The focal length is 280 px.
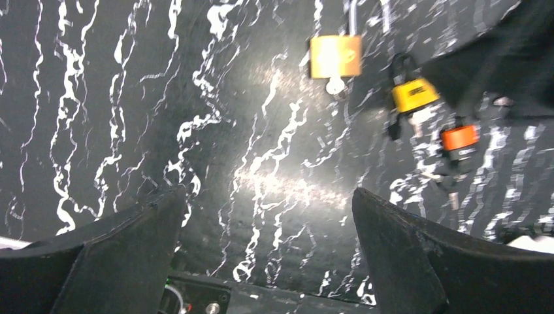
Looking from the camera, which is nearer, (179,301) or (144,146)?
(144,146)

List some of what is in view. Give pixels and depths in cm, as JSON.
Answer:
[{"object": "orange padlock", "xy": [460, 139], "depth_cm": 40.1}]

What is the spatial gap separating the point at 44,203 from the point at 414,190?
20.95 inches

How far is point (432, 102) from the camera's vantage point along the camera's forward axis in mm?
408

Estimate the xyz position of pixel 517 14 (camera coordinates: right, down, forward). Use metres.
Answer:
(0.168, -0.099, 0.191)

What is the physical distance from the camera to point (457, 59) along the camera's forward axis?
0.240 metres

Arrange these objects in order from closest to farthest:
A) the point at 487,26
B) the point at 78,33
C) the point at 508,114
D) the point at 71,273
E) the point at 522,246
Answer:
the point at 71,273
the point at 508,114
the point at 78,33
the point at 487,26
the point at 522,246

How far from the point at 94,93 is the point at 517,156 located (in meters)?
0.625

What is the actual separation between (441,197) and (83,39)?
549 mm

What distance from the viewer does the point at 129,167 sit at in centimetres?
38.1

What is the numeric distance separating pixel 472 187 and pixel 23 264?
53.5 centimetres

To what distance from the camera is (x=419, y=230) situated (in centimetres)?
8.7

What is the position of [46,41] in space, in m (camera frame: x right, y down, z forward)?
(-0.276, -0.144, 0.340)

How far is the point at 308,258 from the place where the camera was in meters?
0.438

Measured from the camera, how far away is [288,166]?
15.92 inches

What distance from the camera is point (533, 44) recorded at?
0.193m

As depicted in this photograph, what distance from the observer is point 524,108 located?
209 millimetres

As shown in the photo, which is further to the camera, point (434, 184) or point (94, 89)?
point (434, 184)
